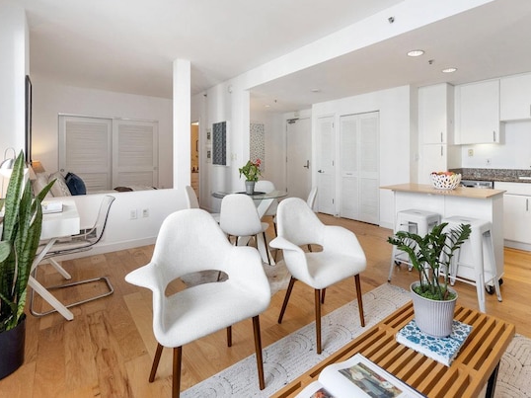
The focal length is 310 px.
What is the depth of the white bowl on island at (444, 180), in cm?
285.9
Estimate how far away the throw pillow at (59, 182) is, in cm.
379.5
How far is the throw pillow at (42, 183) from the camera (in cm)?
376.2
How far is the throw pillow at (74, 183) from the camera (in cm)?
416.4
